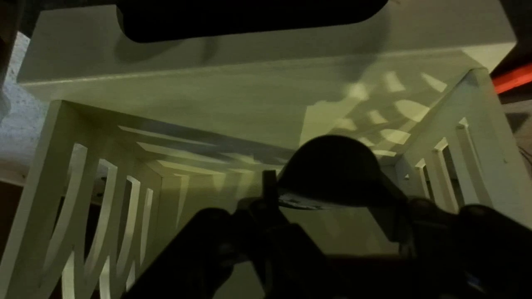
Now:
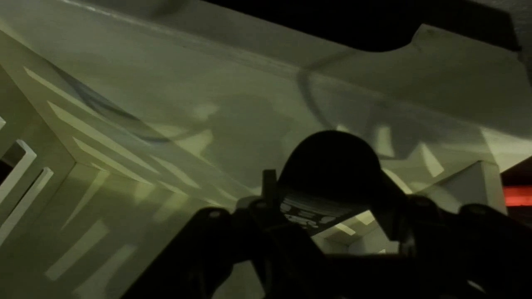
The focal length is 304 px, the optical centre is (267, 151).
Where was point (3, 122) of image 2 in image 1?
[116, 167]
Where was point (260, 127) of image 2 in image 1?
[298, 104]
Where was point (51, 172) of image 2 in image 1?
[151, 191]
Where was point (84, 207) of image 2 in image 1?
[183, 207]
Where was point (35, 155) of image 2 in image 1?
[139, 182]
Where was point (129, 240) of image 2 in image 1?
hidden
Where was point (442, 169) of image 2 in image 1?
[445, 85]
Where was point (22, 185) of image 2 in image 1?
[140, 206]
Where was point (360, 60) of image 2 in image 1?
[356, 31]
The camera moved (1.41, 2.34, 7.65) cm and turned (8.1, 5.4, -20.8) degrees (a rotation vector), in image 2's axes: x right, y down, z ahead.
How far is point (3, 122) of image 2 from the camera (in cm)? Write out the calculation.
Match in image 1: (116, 167)
Lens distortion: small
With the camera's turn undone = (116, 167) rotated by (-8.1, -5.4, 20.8) degrees = (75, 148)
Parallax in x = 75 - 3 = 72 px
Pixels from centre = 75 - 267 = -192 px
Depth = (focal length * move right - pixels from centre * move ahead) / parallax = (304 * 1.41 - (-192) * 7.65) / 72 = (428.64 - (-1468.8)) / 72 = 1897.44 / 72 = 26.4 cm
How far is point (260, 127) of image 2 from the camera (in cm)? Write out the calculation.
Match in image 1: (298, 104)
Lens distortion: small
With the camera's turn undone = (298, 104) rotated by (-8.1, -5.4, 20.8) degrees = (276, 155)
Parallax in y = 155 - 127 = 28 px
Pixels from centre = 155 - 151 = 4 px
Depth = (focal length * move down - pixels from centre * move ahead) / parallax = (304 * 2.34 - 4 * 7.65) / 28 = (711.36 - 30.6) / 28 = 680.76 / 28 = 24.3 cm
